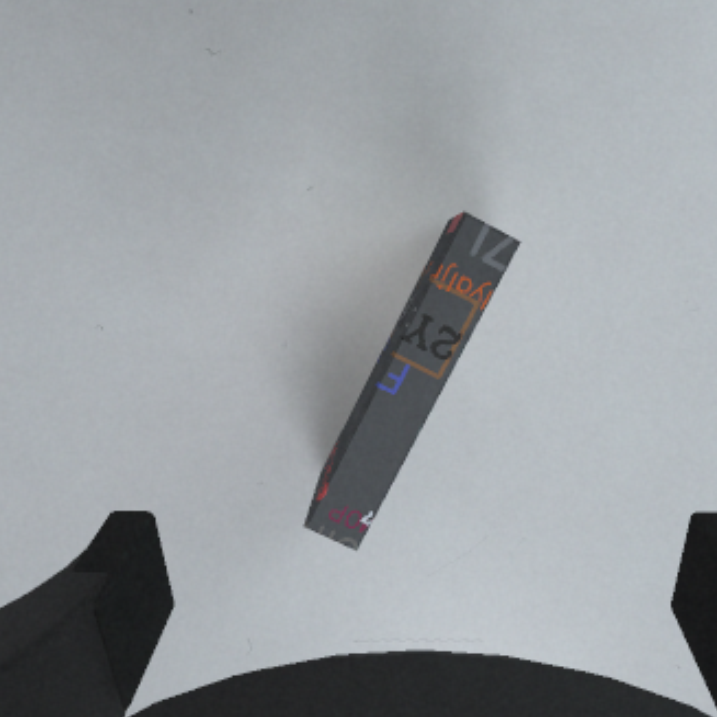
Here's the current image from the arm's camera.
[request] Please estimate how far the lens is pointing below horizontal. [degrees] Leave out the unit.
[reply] 81
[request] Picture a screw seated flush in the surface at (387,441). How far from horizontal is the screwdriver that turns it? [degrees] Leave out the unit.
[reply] 90
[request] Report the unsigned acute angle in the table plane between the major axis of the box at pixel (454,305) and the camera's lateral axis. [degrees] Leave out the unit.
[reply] 64
